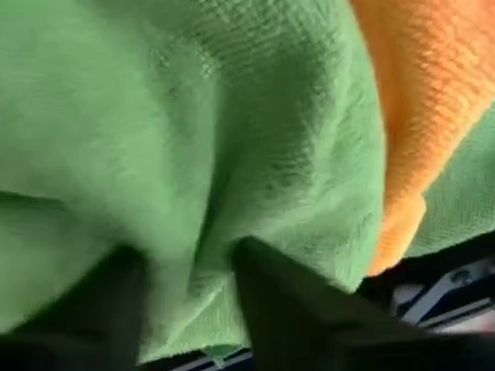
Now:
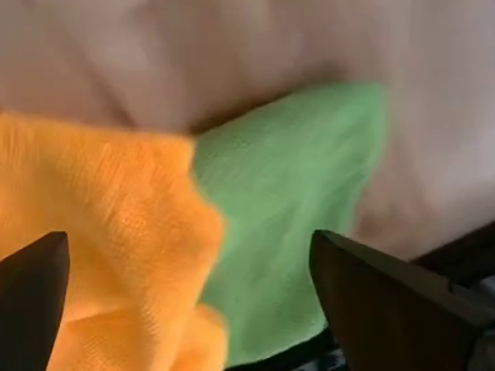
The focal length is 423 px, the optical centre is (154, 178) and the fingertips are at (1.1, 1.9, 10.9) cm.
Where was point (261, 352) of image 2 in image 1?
[430, 245]
